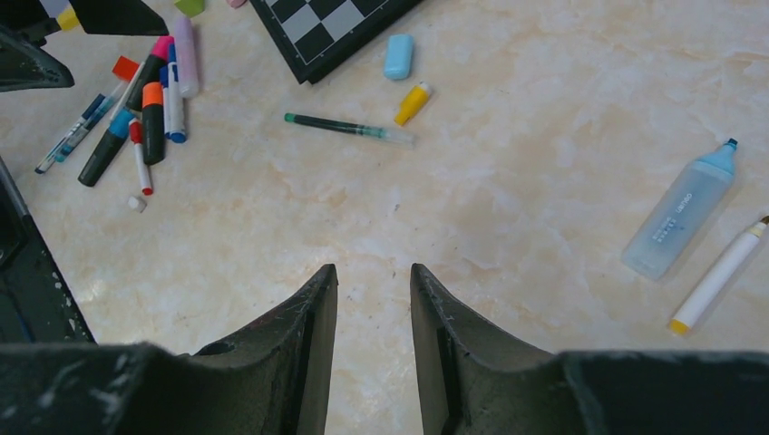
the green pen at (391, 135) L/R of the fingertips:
right
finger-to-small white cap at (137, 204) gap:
393 millimeters
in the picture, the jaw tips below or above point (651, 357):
above
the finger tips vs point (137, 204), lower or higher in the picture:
lower
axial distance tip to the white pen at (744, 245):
55 millimeters
